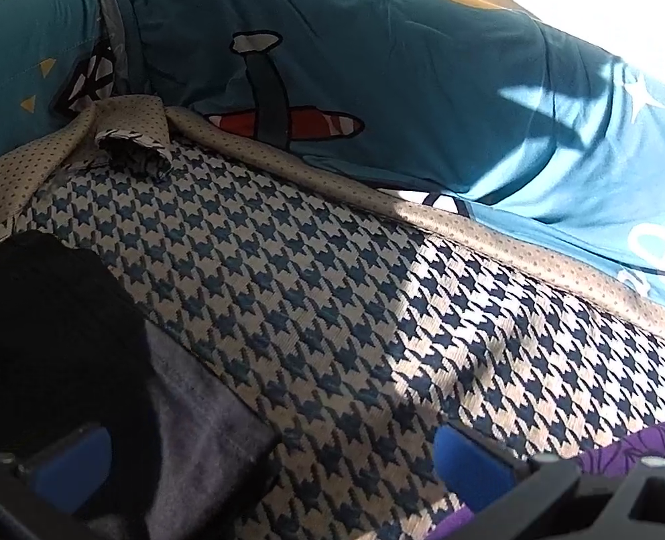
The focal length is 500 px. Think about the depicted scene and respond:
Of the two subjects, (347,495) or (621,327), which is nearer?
(347,495)

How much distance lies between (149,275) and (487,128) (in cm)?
28.6

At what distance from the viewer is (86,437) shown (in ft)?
0.351

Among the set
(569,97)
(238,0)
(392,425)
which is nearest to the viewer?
(392,425)

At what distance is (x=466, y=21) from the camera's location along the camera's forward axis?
1.197ft

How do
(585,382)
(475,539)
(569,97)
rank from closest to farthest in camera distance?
(475,539), (585,382), (569,97)

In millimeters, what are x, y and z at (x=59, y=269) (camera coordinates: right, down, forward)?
(-152, -2, 251)

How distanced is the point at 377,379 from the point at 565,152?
24.2 cm

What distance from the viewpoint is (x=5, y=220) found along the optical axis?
0.312 meters

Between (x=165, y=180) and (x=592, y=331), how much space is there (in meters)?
0.361

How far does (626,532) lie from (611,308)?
0.351m

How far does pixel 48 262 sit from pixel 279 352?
0.147 m

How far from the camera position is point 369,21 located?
1.266ft

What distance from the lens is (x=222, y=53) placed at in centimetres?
43.6

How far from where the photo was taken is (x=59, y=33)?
385 mm

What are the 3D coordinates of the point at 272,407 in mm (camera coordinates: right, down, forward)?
(-33, 77, 273)

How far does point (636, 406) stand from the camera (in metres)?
0.305

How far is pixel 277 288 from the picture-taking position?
0.330 metres

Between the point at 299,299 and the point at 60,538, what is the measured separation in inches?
10.52

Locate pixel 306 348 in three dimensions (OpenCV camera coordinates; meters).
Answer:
(-0.016, 0.047, 0.302)

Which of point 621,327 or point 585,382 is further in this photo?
point 621,327

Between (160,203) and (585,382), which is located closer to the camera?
(585,382)

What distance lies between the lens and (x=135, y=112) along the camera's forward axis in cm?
42.6
